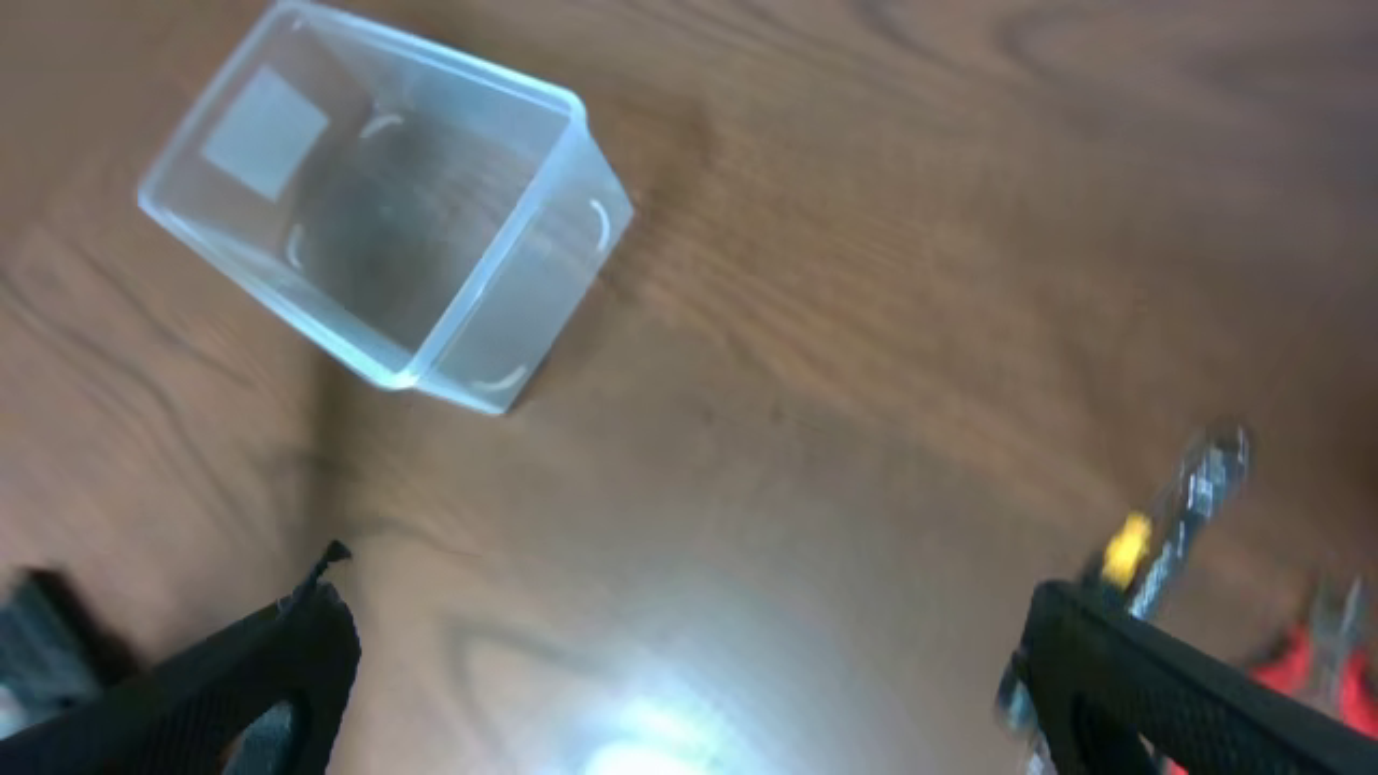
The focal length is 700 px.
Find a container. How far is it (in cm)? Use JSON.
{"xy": [380, 175], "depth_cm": 54.9}
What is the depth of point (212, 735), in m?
0.068
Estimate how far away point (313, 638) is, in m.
0.086
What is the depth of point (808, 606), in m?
0.342
